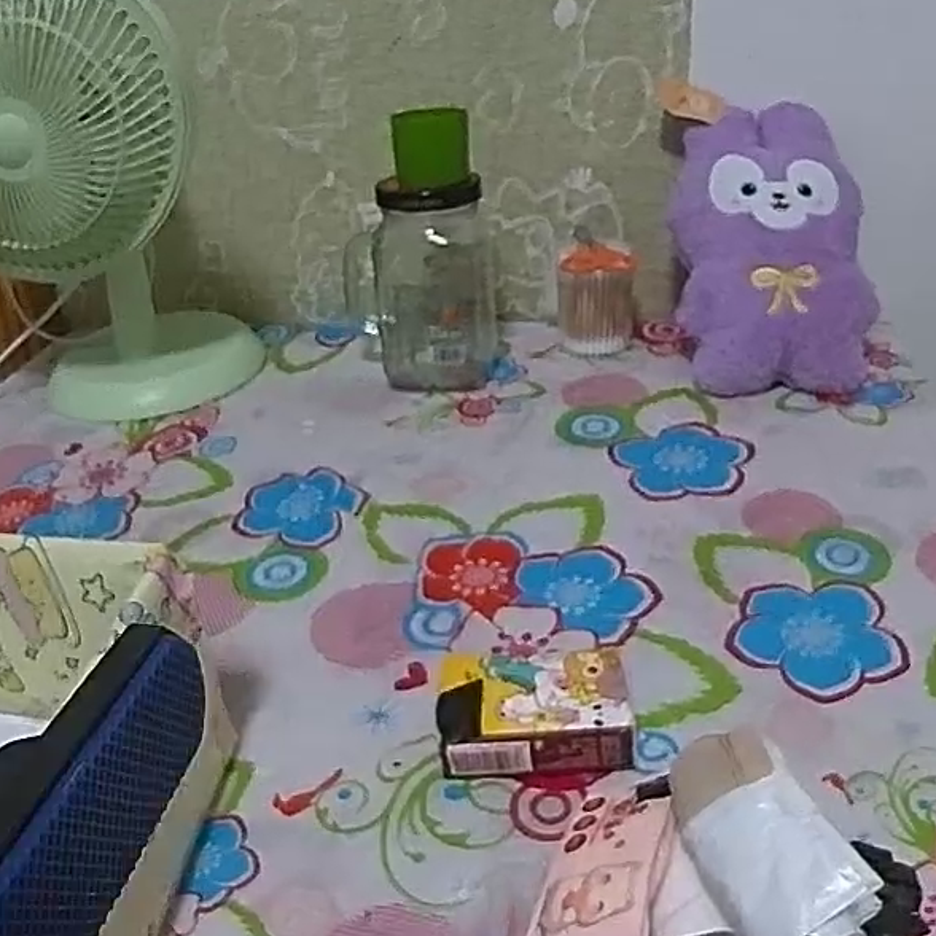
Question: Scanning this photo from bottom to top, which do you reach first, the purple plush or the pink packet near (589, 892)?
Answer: the pink packet

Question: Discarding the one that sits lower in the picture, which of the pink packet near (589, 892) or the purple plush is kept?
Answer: the purple plush

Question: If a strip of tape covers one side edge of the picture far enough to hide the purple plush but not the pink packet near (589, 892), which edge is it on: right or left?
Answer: right

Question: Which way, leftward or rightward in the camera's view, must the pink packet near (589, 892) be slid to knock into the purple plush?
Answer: rightward

